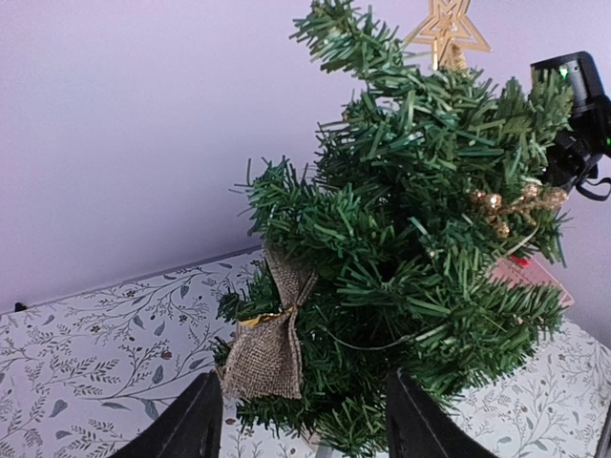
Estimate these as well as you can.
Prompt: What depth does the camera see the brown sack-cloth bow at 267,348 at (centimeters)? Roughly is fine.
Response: 16 cm.

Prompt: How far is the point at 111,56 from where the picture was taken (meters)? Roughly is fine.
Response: 0.35 m.

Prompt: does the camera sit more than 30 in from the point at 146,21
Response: No.

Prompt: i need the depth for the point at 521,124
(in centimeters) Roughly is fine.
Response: 13 cm.

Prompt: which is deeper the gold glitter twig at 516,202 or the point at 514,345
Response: The point at 514,345.

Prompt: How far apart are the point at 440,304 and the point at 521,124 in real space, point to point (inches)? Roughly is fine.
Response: 4 in.

